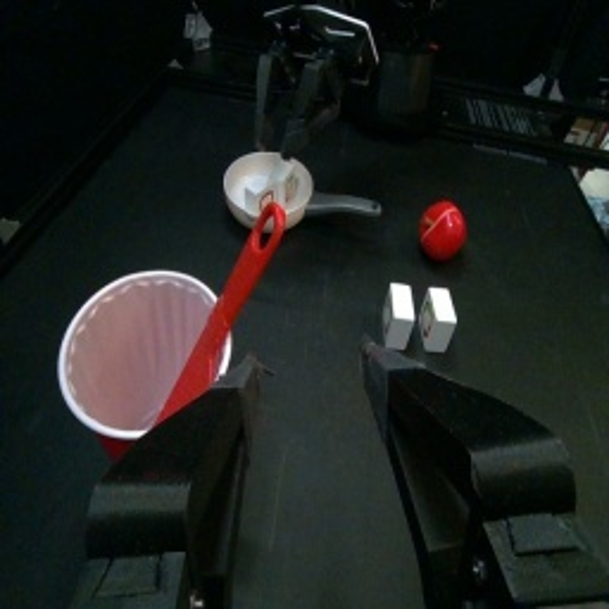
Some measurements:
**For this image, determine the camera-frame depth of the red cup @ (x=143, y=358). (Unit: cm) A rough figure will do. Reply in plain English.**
The z-distance from the camera to the red cup @ (x=143, y=358) is 26 cm.

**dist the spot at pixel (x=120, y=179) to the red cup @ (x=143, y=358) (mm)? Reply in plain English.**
Straight-line distance, the spot at pixel (x=120, y=179) to the red cup @ (x=143, y=358): 346 mm.

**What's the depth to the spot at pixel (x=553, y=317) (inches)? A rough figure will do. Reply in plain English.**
From the lens, the spot at pixel (x=553, y=317) is about 17 in away.

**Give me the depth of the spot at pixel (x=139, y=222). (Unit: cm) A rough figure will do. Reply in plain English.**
The range from the camera to the spot at pixel (x=139, y=222) is 48 cm.

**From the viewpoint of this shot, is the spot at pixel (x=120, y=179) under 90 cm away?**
yes

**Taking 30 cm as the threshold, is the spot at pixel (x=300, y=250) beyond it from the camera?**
yes

